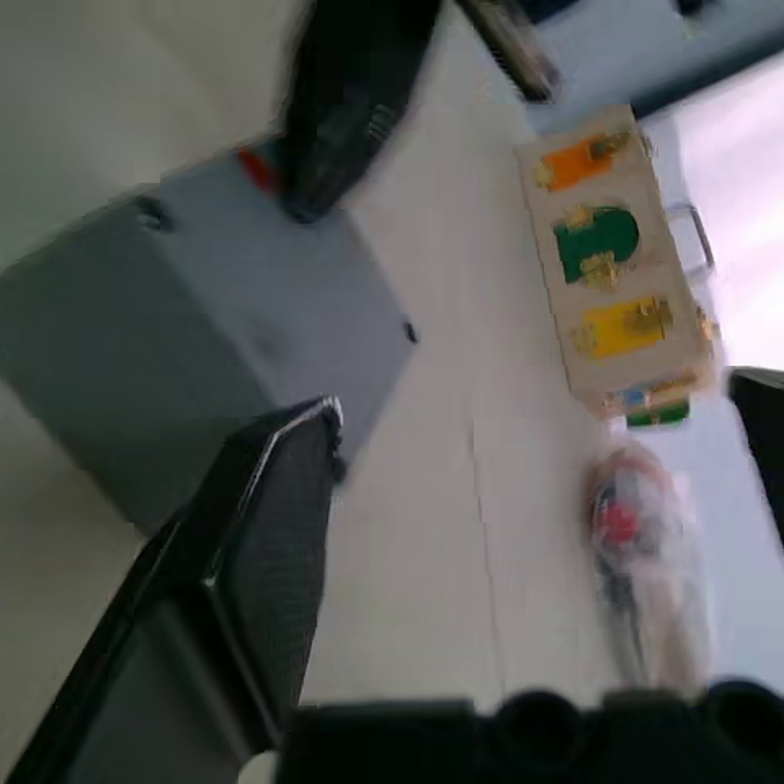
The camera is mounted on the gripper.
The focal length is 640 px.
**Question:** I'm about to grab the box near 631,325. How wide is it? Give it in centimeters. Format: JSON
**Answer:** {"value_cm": 11.5}

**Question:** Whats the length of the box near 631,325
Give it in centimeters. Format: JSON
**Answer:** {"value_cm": 27.2}

